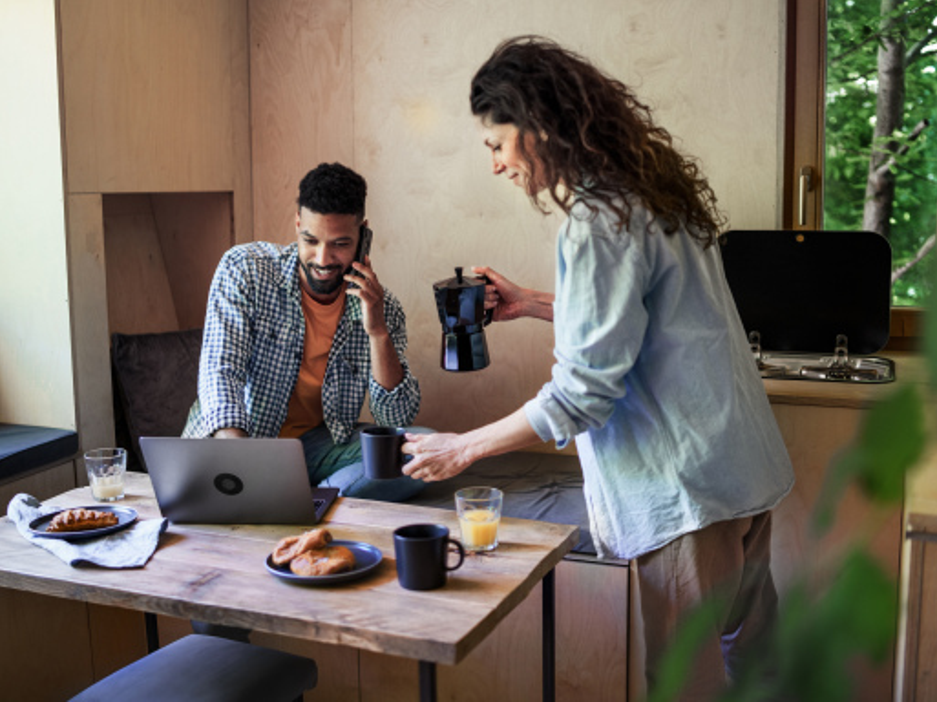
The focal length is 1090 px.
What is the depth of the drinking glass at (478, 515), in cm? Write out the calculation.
Edge pixels: (478, 486), (478, 552)
True size ≈ 10.8 cm
Size in the image = 552 - 486 = 66 px
Depth = focal length × true size / size in the image = 1090 × 10.8 / 66 = 178.4 cm
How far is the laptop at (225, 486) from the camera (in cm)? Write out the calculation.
Edge pixels: (154, 493), (335, 496)
True size ≈ 30.9 cm
Size in the image = √((335 - 154)² + (496 - 493)²) = 181 px
Depth = focal length × true size / size in the image = 1090 × 30.9 / 181 = 186.1 cm
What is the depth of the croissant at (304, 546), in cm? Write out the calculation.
Edge pixels: (271, 559), (329, 531)
True size ≈ 10.1 cm
Size in the image = √((329 - 271)² + (559 - 531)²) = 64 px
Depth = focal length × true size / size in the image = 1090 × 10.1 / 64 = 172.0 cm
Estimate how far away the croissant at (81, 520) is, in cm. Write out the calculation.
Edge pixels: (47, 526), (118, 518)
True size ≈ 12.1 cm
Size in the image = √((118 - 47)² + (526 - 518)²) = 71 px
Depth = focal length × true size / size in the image = 1090 × 12.1 / 71 = 185.8 cm
